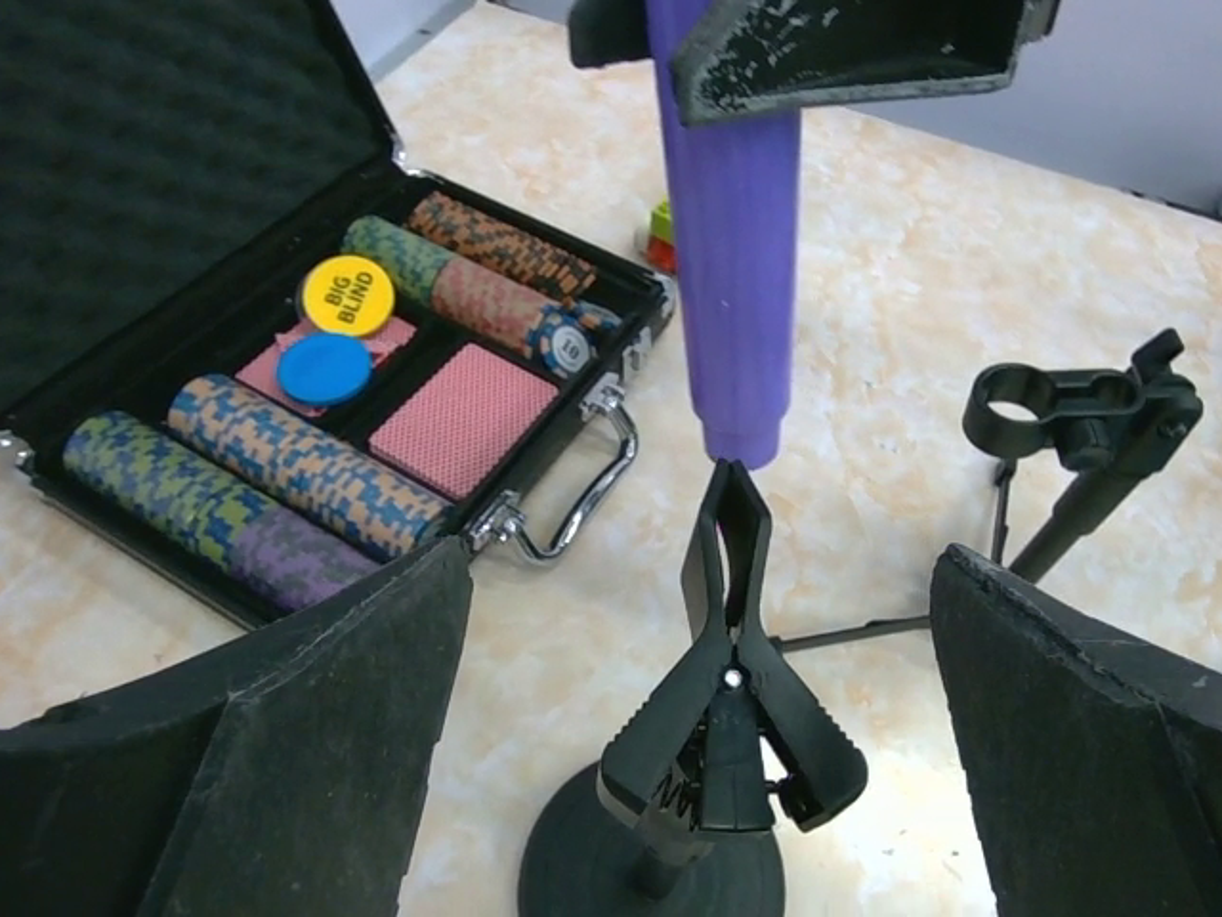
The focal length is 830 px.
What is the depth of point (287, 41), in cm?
48.5
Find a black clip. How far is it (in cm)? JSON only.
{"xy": [730, 698], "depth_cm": 16.2}
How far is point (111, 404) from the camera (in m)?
0.41
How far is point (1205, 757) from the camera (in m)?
0.07
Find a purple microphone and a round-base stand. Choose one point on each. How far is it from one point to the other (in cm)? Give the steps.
Purple microphone: pixel (730, 161), depth ≈ 18.6 cm
Round-base stand: pixel (585, 849), depth ≈ 33.8 cm
Difference in the image plane ≈ 23.4 cm
Depth difference = 33.8 - 18.6 = 15.2 cm
Distance = √(difference in the image plane² + depth difference²) = √(23.4² + 15.2²) = 27.9 cm
